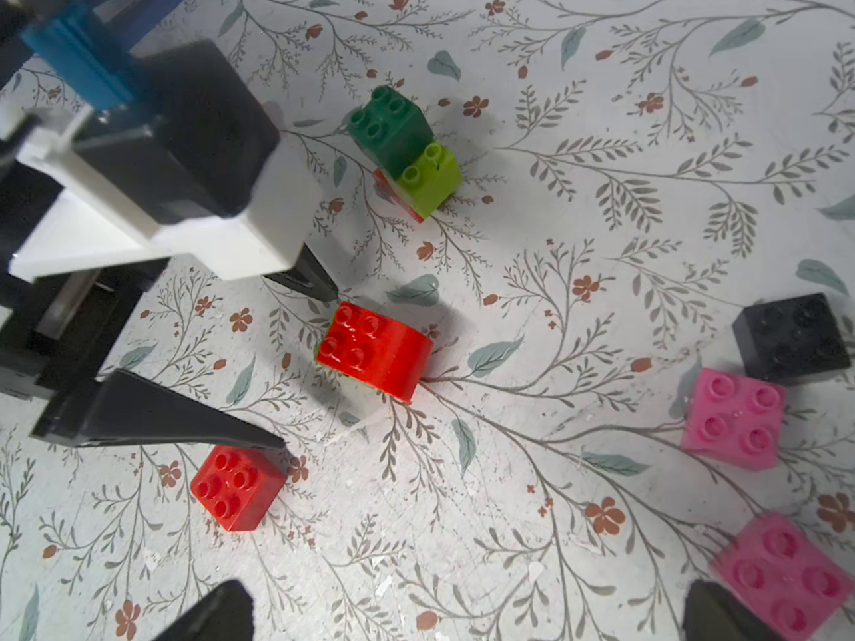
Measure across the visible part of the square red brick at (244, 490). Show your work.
True span ≈ 4.2 cm
Edge pixels: (204, 463), (269, 506)
Apparent span = sqrt((269 - 204)^2 + (506 - 463)^2) = 78 px
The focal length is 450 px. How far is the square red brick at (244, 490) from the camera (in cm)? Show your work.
Distance = focal length * true span / apparent span = 450 * 4.2 / 78 = 24.2 cm
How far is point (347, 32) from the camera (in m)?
0.350
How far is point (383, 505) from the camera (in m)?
0.229
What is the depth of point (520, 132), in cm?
27.7
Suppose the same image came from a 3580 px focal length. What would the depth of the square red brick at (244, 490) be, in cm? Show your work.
Distance = focal length * true span / apparent span = 3580 * 4.2 / 78 = 192.8 cm
